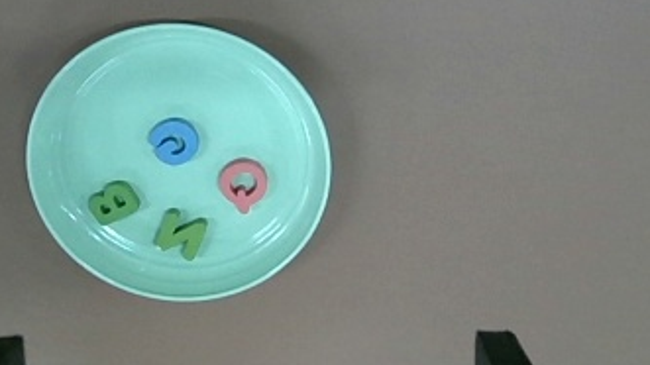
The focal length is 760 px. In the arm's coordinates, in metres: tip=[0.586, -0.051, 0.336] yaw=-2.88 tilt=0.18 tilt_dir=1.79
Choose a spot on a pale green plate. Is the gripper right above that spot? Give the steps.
Pale green plate: pixel (185, 59)
Spot straight below the gripper: (281, 7)
Offset right in the picture ~ -0.064 m
Offset up in the picture ~ -0.033 m
Picture right, in the arm's axes = (cos(yaw), sin(yaw)) = (cos(-2.88), sin(-2.88)) = (-0.966, -0.259)
Picture up, in the arm's axes = (-sin(yaw), cos(yaw)) = (0.259, -0.966)
Move = offset right * picture right + offset up * picture up = -0.064 * (-0.966, -0.259) + (-0.033) * (0.259, -0.966) = (0.053, 0.048) m
Target = tip + move = (0.586, -0.051) + (0.053, 0.048) = (0.639, -0.003) m
Length of the move = sqrt(0.053**2 + 0.048**2) = 0.072 m
Lined up (within 0.02 m)? 0.072 >= 0.02, so no
